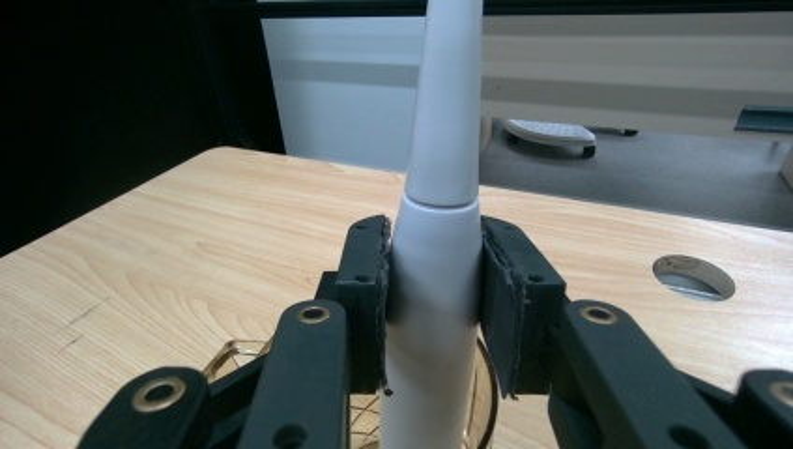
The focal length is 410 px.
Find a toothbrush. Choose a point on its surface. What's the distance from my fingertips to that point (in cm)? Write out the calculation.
Where the fingertips would meet: at (427, 255), depth: about 11.2 cm
Toothbrush: at (436, 244), depth: about 8.8 cm
Ahead = object depth - fingertip depth = 8.8 - 11.2 = -2.4 cm
Right of the fingertips: about 0.0 cm
Down from the fingertips: about -0.4 cm
Straight-line distance = sqrt(ahead^2 + right^2 + down^2) = sqrt((-2.4)^2 + 0.0^2 + (-0.4)^2) = 2.4 cm
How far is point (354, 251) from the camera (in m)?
0.09
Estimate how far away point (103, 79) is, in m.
1.09
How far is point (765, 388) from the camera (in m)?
0.06
